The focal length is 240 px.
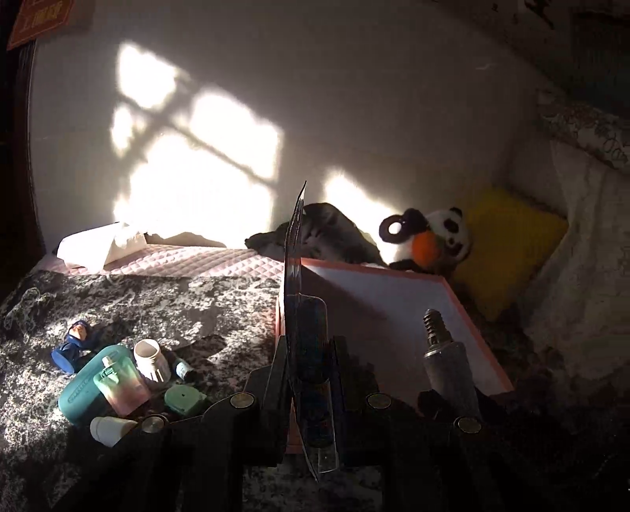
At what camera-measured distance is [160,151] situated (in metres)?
0.645

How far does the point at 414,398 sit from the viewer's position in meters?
0.438

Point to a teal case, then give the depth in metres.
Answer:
(84, 387), 0.279 metres

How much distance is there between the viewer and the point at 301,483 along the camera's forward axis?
0.289 metres

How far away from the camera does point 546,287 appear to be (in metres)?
0.581

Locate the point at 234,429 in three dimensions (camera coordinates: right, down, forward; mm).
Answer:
(-21, 43, 64)

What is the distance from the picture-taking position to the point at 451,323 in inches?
20.04

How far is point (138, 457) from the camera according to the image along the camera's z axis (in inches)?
1.93

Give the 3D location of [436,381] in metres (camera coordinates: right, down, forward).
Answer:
(0.075, 0.072, 0.155)

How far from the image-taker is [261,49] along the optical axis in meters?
0.562

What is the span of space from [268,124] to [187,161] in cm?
23.9

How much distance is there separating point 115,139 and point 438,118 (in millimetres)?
941

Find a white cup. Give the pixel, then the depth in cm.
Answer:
(151, 358), 34.9 cm

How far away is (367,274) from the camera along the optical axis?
21.33 inches

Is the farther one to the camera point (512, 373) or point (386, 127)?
point (386, 127)

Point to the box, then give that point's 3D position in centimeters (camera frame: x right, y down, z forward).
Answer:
[393, 284], at (16.0, 3.8, 56.0)

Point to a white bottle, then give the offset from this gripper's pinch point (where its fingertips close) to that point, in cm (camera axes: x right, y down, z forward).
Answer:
(108, 429), offset (-25.4, 16.8, 10.8)

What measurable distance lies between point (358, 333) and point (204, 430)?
520 millimetres

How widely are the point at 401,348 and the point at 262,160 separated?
57.9 cm

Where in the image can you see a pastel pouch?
(119,387)

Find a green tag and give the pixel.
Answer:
(182, 398)

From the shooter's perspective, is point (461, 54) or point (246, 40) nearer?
point (246, 40)
